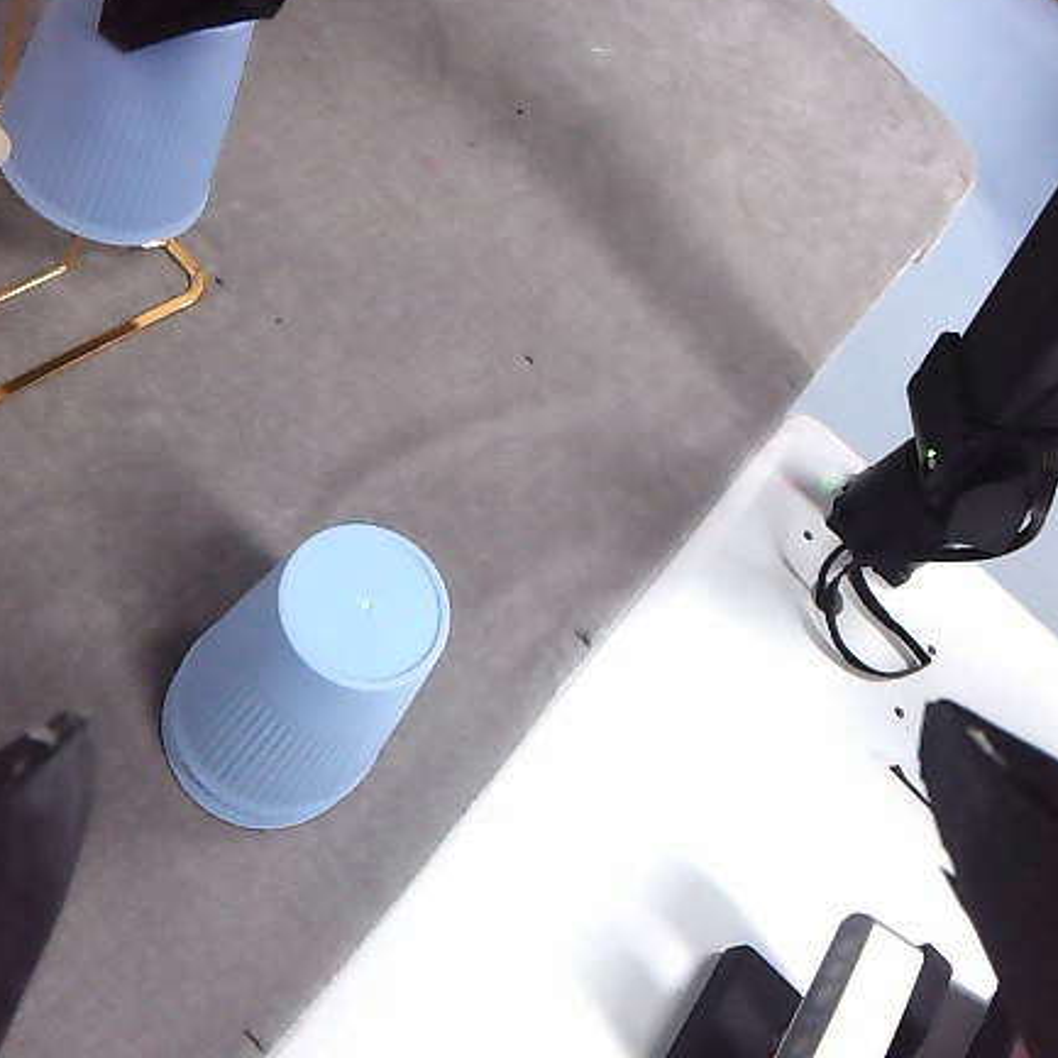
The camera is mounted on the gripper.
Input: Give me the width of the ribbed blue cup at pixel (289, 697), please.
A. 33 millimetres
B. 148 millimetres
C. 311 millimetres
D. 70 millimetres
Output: D
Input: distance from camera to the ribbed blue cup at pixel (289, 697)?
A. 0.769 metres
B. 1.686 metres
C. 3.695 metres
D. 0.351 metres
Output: D
